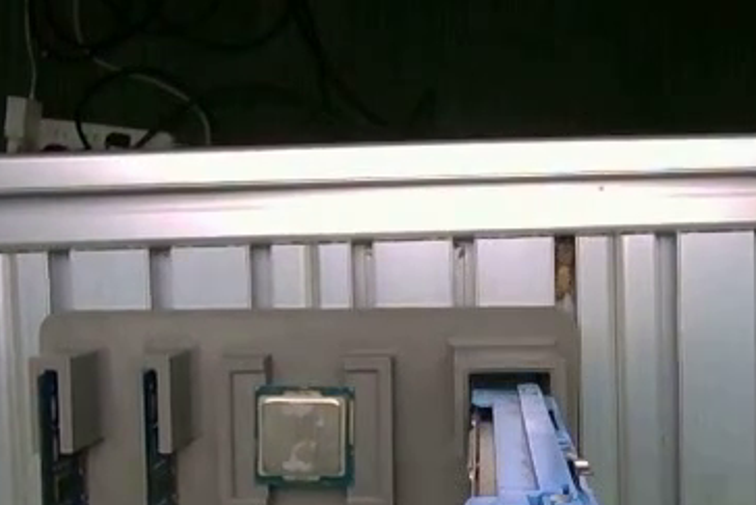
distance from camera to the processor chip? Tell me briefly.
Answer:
12.0 inches or so.
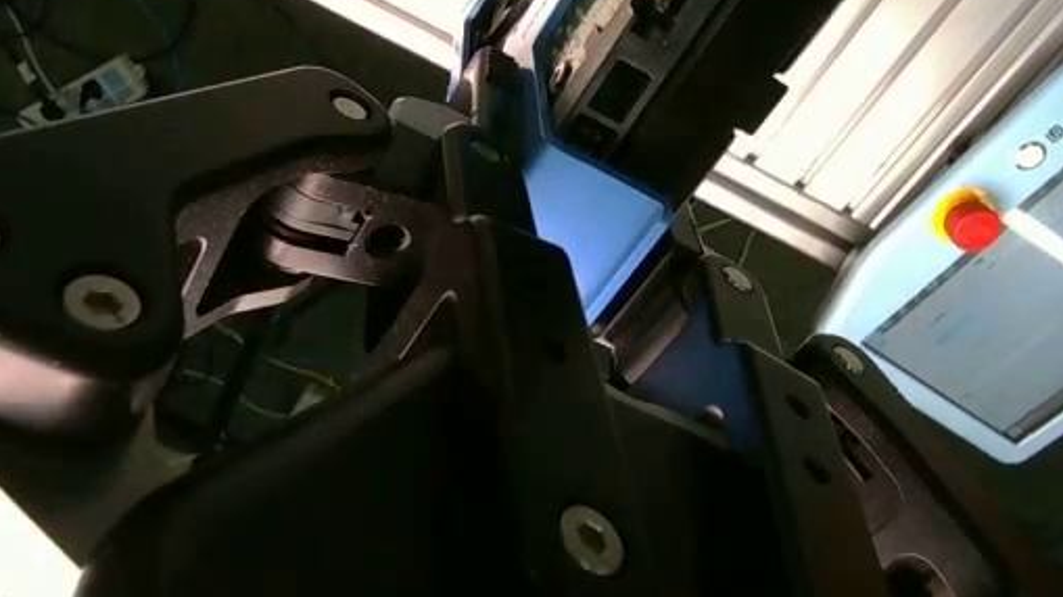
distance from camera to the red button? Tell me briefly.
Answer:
19.0 inches or so.
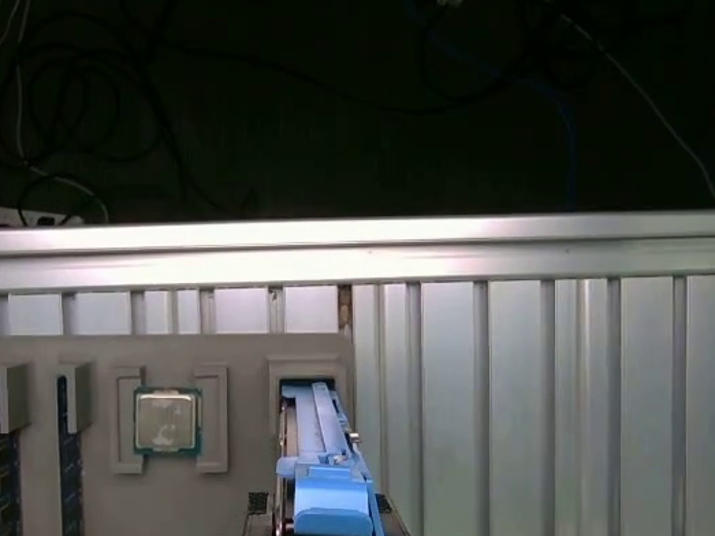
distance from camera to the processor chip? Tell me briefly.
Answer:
11.6 inches or so.
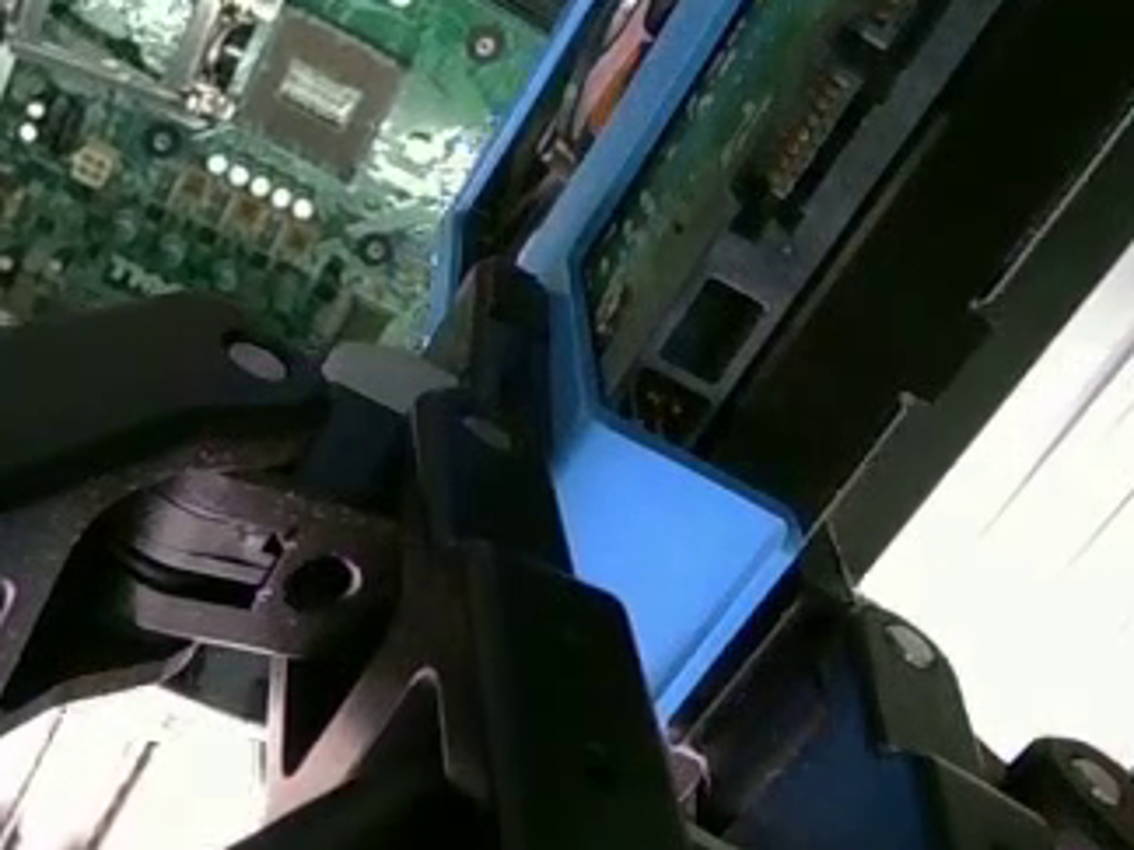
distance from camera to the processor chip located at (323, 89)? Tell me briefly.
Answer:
16.8 inches or so.
